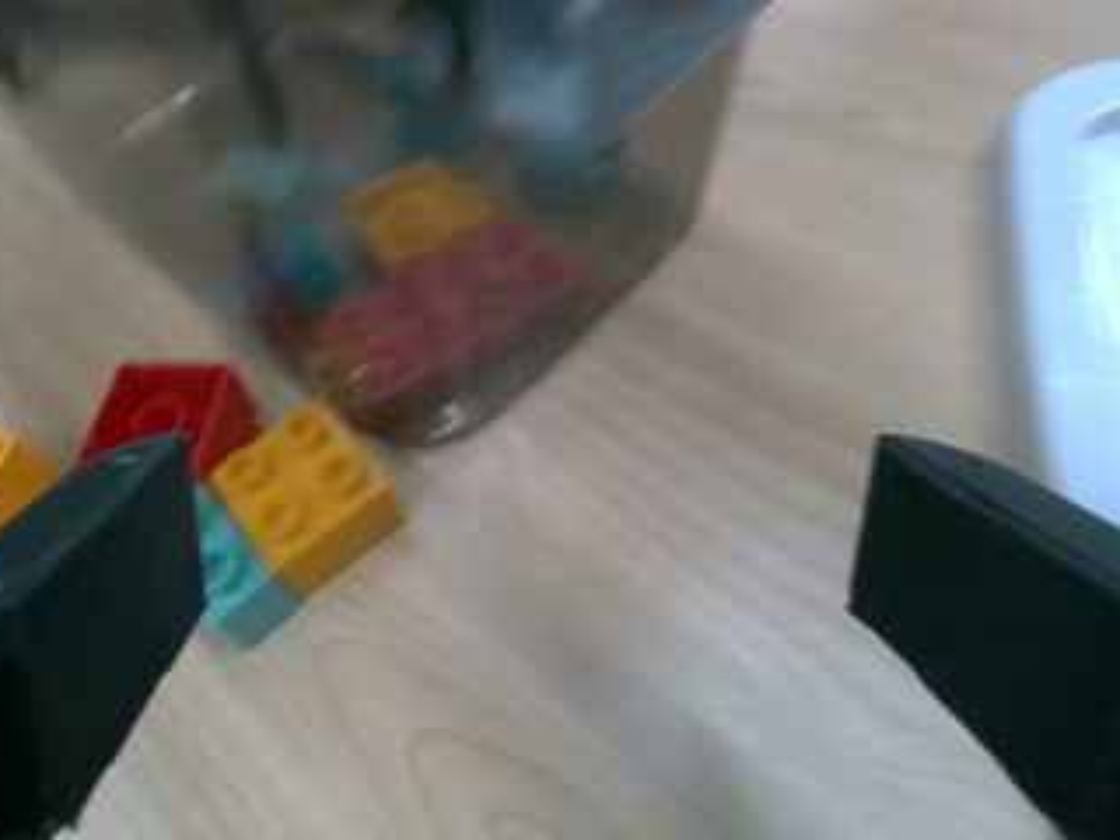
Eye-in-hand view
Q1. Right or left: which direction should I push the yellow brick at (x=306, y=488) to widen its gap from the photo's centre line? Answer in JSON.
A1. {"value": "left"}

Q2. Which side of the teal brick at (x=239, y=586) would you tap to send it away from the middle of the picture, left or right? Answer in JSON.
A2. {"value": "right"}

